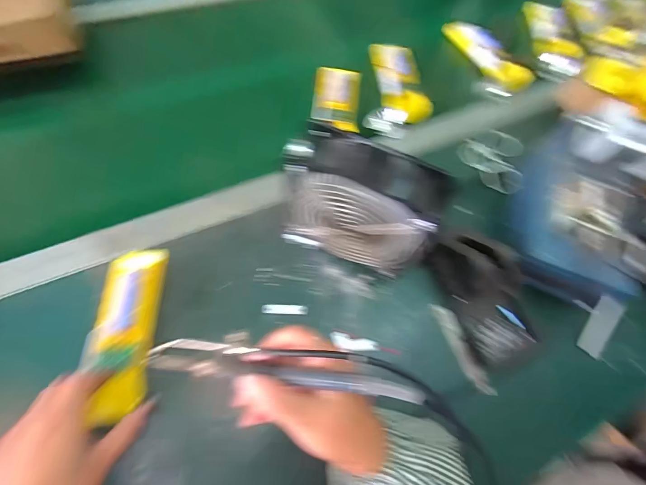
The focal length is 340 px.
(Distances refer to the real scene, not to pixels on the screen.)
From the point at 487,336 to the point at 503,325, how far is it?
25 mm

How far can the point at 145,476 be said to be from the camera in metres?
0.31

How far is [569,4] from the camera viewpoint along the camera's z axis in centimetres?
69.7

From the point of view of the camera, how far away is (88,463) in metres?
0.25

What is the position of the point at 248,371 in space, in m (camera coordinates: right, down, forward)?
(-0.054, 0.093, 0.241)

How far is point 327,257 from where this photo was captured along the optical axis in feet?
1.35

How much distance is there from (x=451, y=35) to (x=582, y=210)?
411 millimetres

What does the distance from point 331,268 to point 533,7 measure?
27.93 inches

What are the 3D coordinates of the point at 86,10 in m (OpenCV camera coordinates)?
(-0.391, -0.384, 0.555)

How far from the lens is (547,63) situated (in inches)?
23.41

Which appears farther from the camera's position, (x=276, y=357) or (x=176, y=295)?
(x=176, y=295)

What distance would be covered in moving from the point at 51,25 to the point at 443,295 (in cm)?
71.7

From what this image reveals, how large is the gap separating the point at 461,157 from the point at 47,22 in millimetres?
678

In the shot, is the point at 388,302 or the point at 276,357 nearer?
the point at 276,357

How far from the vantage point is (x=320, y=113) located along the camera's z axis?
1.591ft

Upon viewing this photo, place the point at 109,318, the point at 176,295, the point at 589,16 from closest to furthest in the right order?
1. the point at 109,318
2. the point at 176,295
3. the point at 589,16

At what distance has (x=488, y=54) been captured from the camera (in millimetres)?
569

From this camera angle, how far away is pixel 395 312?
0.39 meters

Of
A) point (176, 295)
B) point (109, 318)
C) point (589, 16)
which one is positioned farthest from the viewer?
point (589, 16)

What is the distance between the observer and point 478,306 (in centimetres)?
38.8

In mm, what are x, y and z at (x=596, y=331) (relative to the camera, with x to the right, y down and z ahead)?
(318, 104, 391)

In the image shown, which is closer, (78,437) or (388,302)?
(78,437)

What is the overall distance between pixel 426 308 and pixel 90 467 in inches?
13.34
